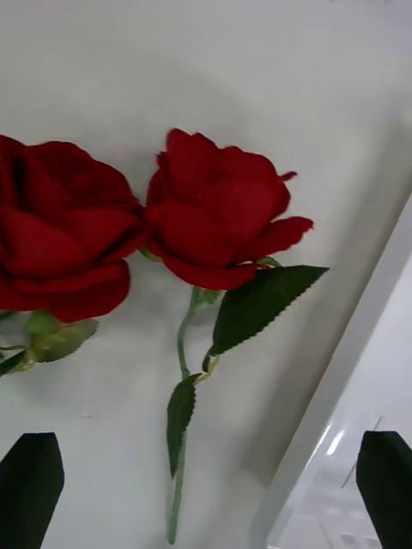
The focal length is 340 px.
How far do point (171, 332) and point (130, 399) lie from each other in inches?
2.32

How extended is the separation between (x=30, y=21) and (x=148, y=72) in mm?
64

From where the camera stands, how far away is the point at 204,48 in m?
0.189

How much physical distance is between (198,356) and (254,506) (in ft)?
0.512

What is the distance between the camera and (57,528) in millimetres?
262

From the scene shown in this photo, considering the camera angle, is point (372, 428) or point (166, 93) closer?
point (166, 93)

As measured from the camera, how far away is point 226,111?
20.0 centimetres

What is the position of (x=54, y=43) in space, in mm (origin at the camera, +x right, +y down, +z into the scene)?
(-78, -124, 178)

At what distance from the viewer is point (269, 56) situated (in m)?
0.195

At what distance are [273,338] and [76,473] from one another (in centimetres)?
17.9

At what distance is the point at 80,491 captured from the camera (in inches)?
10.07

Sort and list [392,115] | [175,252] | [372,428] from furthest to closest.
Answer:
[372,428]
[392,115]
[175,252]

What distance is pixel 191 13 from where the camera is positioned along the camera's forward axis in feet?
0.603

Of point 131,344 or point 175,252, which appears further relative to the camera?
point 131,344

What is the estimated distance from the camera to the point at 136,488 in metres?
0.263

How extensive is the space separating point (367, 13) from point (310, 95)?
0.055 metres

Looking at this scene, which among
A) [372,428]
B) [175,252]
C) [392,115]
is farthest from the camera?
[372,428]

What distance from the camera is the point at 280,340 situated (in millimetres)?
247

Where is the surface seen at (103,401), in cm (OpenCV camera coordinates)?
(-7.0, 9.0, 23.8)

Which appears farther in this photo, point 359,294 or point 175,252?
point 359,294

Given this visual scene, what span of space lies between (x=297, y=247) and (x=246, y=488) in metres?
0.206

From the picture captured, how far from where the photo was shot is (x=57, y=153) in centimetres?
15.6

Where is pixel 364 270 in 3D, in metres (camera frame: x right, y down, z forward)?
(0.117, -0.004, 0.242)
